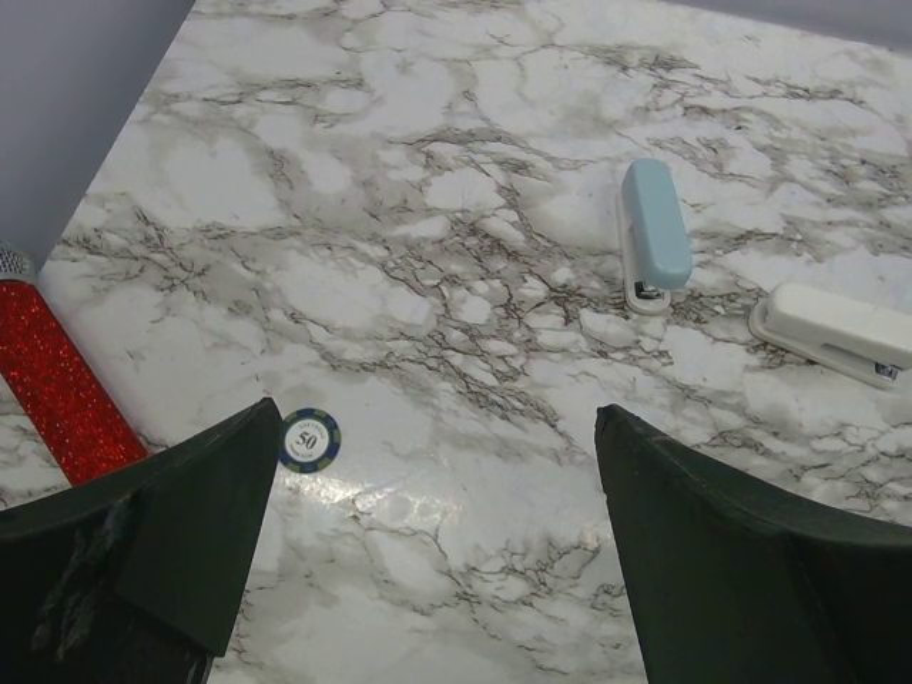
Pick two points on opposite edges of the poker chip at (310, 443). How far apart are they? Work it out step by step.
Real size: about 3.8 cm
Edges: (307, 472), (315, 410)
Apparent size = sqrt((315 - 307)^2 + (472 - 410)^2) = 63 px
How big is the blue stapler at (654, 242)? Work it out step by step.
Real size: about 10.4 cm
Edges: (646, 160), (662, 309)
Apparent size = sqrt((662 - 646)^2 + (309 - 160)^2) = 150 px
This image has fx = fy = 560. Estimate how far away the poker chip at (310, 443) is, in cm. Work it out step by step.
Depth = focal length * real size / apparent size = 560 * 3.8 / 63 = 33.8 cm
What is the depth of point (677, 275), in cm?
34.1
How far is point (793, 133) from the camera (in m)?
0.453
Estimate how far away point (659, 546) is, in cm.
10.4
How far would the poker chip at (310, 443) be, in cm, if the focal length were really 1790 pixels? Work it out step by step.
Depth = focal length * real size / apparent size = 1790 * 3.8 / 63 = 108.0 cm
